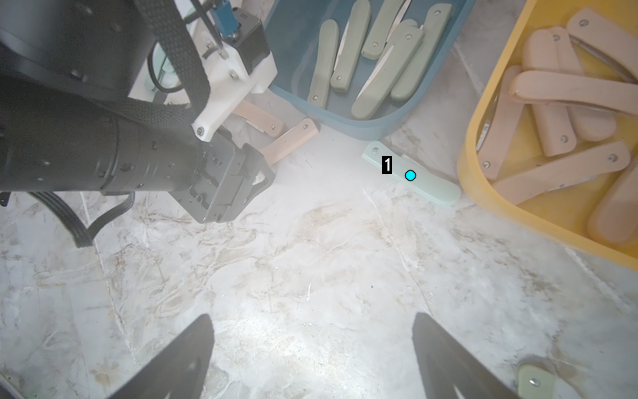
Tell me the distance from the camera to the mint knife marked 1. 21.6 cm.
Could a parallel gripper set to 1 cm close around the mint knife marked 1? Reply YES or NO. NO.
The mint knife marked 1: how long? 9.6 cm.
